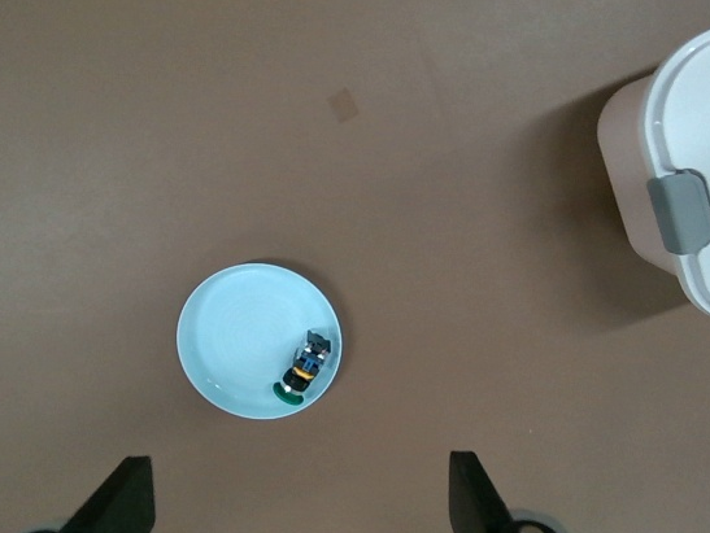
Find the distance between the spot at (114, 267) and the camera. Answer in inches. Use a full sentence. The camera sees the spot at (114, 267) at a depth of 21.8 inches.
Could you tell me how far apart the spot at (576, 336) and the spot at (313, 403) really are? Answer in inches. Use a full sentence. From the spot at (576, 336) to the spot at (313, 403) it is 12.3 inches.
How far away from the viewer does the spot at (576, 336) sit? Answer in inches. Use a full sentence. The camera sees the spot at (576, 336) at a depth of 22.7 inches.
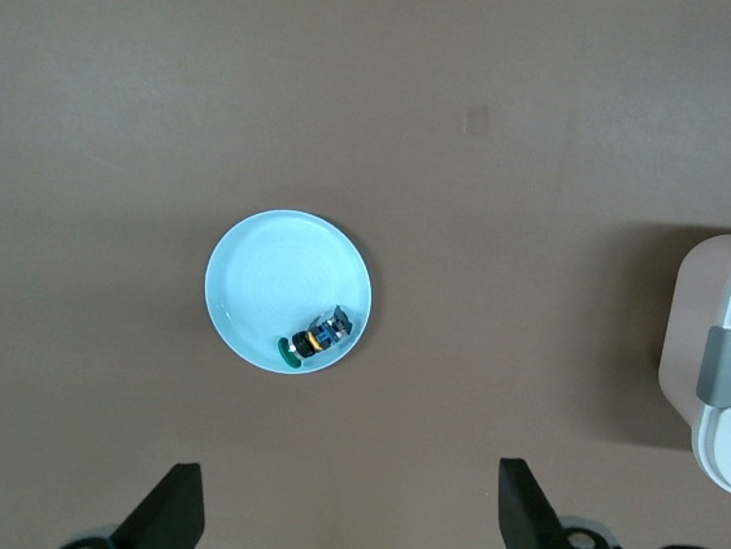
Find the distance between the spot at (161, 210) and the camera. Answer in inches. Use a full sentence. The camera sees the spot at (161, 210) at a depth of 22.3 inches.
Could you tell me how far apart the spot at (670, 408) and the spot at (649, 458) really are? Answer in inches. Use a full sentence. From the spot at (670, 408) to the spot at (649, 458) it is 2.6 inches.
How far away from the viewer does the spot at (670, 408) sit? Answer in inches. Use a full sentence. The camera sees the spot at (670, 408) at a depth of 21.7 inches.
